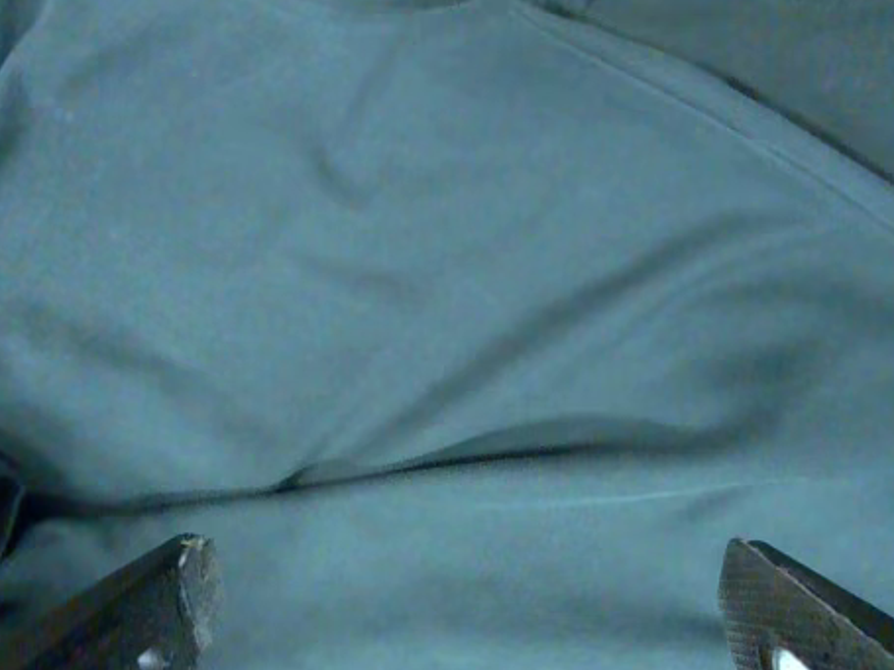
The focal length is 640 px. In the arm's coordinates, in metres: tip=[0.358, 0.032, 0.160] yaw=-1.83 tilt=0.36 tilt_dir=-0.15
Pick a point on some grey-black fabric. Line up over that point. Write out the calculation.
Grey-black fabric: at (360, 278)
Where the gripper would land: (488, 388)
Gap right in the image ≈ -0.052 m
Gap up in the image ≈ 0.045 m
Image right, in the arm's axes = (cos(yaw), sin(yaw)) = (cos(-1.83), sin(-1.83)) = (-0.256, -0.967)
Image up, in the arm's axes = (-sin(yaw), cos(yaw)) = (0.967, -0.256)
Move = gap right · image right + gap up · image up = -0.052 · (-0.256, -0.967) + 0.045 · (0.967, -0.256) = (0.057, 0.039) m
New position = tip + move = (0.358, 0.032) + (0.057, 0.039) = (0.415, 0.071) m
Length of the move = √(0.057² + 0.039²) = 0.069 m
Already lined up (within 0.02 m)? 0.069 ≥ 0.02, so no
